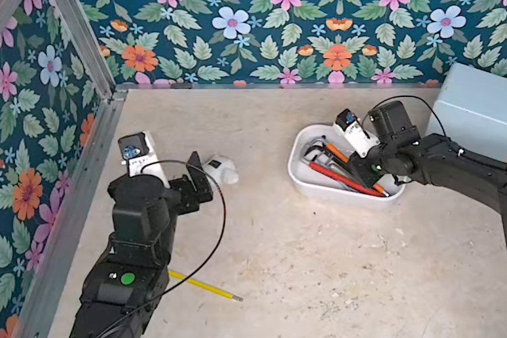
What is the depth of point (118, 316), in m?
0.52
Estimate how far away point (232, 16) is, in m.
1.11
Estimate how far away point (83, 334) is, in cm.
50.3
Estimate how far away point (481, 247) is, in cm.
95.6
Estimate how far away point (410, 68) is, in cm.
122.6
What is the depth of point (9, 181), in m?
0.90
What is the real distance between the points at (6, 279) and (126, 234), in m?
0.49
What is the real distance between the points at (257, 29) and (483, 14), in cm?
52.9
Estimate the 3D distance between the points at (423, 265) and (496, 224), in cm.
18.8
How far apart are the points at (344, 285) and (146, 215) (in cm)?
46.3
